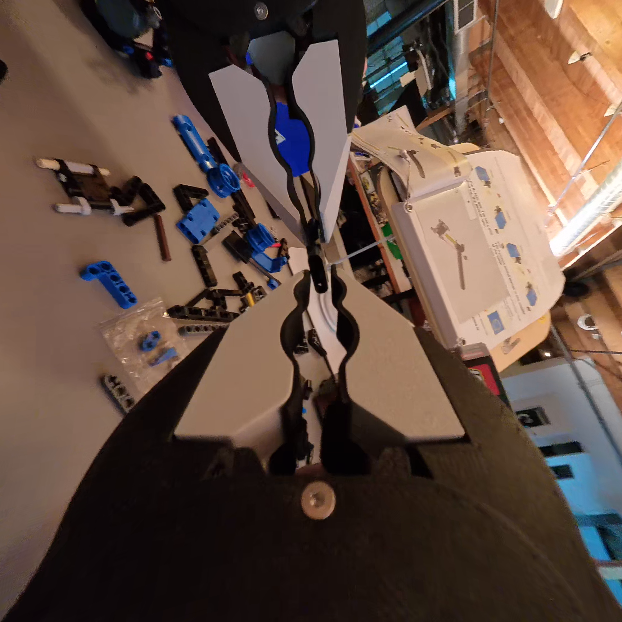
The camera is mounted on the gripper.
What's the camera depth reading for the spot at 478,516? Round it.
2 inches
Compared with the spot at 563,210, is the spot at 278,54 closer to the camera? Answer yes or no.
yes
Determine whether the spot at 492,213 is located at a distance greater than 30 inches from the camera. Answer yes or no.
no
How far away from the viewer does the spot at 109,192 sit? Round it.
8 inches
